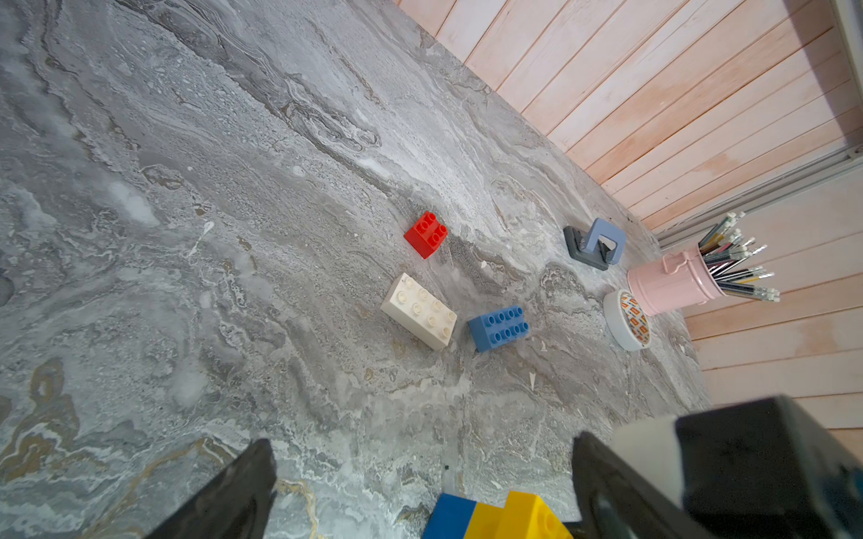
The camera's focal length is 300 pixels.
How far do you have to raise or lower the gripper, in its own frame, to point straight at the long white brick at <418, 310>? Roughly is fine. You'd move 5 cm down.
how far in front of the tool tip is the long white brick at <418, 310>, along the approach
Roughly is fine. Around 15 cm to go.
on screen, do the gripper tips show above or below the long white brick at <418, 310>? The gripper tips appear below the long white brick at <418, 310> in the image.
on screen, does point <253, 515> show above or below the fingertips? In the photo, point <253, 515> is below the fingertips.
